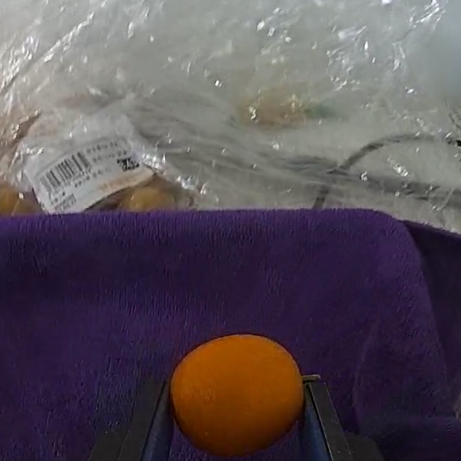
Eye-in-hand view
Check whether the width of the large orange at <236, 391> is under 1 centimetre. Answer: no
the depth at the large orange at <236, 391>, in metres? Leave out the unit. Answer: 0.105
